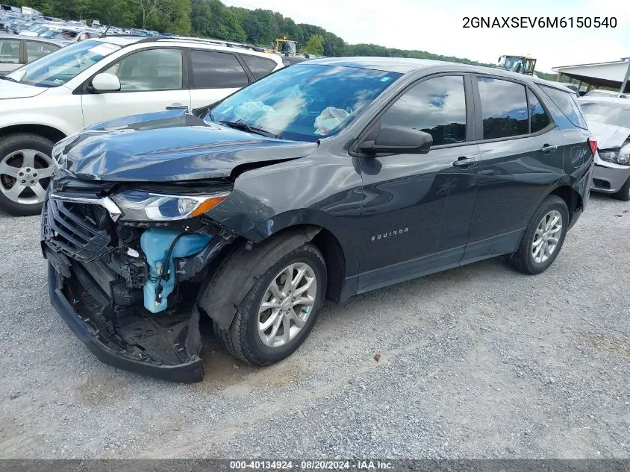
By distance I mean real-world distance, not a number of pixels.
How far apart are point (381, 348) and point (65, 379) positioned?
197 centimetres

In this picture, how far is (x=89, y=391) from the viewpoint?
9.31 feet

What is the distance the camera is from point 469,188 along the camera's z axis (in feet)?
12.8

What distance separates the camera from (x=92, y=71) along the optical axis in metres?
5.55

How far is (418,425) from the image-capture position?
9.32ft

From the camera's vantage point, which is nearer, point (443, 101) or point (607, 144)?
point (443, 101)

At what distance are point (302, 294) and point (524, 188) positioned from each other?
2.34m

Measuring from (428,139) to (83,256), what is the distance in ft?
6.88

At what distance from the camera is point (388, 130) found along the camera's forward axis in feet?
10.5

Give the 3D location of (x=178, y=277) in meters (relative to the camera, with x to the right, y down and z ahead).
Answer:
(-0.71, 0.22, 2.72)

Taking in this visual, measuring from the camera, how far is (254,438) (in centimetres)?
262

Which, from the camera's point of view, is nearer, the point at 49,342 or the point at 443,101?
the point at 49,342

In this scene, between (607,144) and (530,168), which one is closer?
(530,168)

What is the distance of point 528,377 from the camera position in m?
3.41

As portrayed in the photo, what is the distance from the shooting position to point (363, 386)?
313 cm

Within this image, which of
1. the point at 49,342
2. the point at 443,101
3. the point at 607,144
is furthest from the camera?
the point at 607,144

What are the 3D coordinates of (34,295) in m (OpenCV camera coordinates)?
(-2.03, 0.43, 3.75)

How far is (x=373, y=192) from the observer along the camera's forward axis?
10.8ft

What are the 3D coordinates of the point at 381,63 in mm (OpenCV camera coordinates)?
(516, -1337, 3996)

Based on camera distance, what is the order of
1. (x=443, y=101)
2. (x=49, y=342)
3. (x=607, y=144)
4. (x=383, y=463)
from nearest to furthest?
(x=383, y=463)
(x=49, y=342)
(x=443, y=101)
(x=607, y=144)

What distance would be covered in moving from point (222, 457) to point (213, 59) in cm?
524

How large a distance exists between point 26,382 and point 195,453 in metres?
1.11

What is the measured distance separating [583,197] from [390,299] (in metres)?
2.40
